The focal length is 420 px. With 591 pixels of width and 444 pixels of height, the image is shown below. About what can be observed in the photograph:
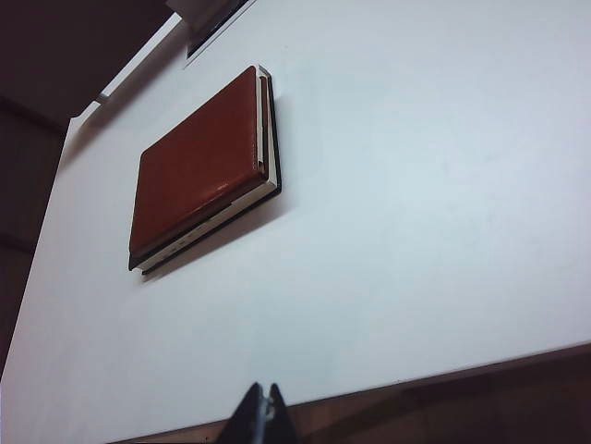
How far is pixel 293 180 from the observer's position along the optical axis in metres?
0.418

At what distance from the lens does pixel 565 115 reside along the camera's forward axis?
265 millimetres

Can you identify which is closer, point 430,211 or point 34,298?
point 430,211

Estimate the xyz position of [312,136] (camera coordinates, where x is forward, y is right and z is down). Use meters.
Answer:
(0.421, 0.012, -0.085)

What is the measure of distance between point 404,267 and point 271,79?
0.314 m

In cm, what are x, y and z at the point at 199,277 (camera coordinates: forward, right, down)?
(46.7, -11.2, 6.3)

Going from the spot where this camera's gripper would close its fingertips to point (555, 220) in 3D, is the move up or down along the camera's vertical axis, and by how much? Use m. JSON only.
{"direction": "up", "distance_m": 0.037}

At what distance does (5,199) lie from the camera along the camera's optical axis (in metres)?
2.903

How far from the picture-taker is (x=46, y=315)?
2.388 feet

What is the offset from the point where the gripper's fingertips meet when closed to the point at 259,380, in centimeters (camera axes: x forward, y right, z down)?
(26.1, -2.6, 9.8)

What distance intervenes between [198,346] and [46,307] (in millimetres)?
468

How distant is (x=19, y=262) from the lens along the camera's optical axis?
2910 millimetres

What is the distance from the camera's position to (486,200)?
0.918ft

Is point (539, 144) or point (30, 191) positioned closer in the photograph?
point (539, 144)

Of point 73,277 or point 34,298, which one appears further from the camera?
point 34,298

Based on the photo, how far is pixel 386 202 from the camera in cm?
33.3

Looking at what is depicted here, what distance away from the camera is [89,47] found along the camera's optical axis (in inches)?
31.91

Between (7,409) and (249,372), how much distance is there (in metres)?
0.589

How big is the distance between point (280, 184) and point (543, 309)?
0.862 feet

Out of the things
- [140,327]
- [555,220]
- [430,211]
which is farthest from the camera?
[140,327]

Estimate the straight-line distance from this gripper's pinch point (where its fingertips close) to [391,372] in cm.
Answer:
20.8

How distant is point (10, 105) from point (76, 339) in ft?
10.376

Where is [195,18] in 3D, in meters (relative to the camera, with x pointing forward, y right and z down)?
(0.727, -0.182, -0.347)

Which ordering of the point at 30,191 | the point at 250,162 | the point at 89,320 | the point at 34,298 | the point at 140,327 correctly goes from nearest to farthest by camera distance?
the point at 250,162 < the point at 140,327 < the point at 89,320 < the point at 34,298 < the point at 30,191

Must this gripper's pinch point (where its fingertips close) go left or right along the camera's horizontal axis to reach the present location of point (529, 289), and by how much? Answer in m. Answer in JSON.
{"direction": "right", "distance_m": 0.141}

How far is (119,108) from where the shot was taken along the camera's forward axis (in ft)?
2.822

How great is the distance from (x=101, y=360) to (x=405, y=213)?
17.68 inches
